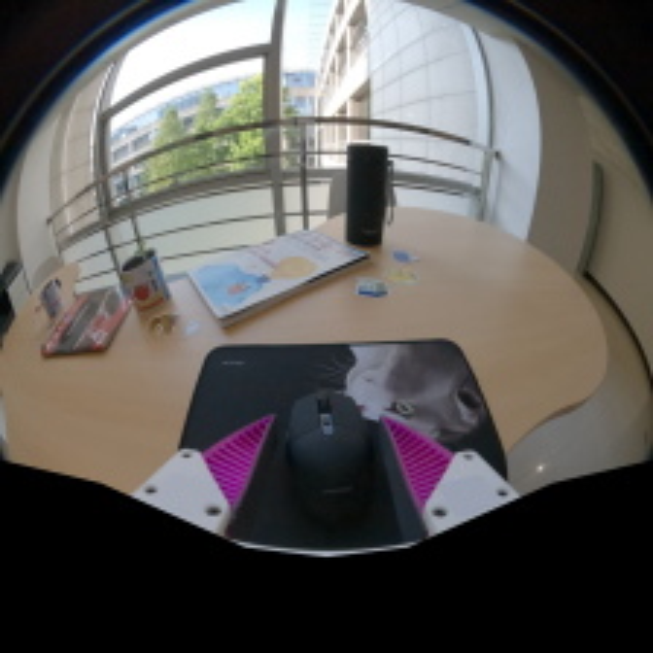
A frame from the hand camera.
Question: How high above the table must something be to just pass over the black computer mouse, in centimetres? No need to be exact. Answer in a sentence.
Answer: It reaches 4cm.

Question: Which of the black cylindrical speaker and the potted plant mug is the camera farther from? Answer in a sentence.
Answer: The black cylindrical speaker, it's more distant.

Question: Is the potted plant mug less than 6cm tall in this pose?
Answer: No.

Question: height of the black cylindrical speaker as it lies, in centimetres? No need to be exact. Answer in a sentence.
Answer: I'd say 20cm.

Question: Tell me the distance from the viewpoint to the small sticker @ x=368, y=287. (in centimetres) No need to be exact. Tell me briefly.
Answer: Roughly 38cm.

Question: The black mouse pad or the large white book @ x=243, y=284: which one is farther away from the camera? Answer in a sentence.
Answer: The large white book, it's more distant.

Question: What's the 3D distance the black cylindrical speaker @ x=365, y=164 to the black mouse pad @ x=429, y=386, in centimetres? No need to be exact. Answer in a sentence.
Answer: I'd say 39cm.

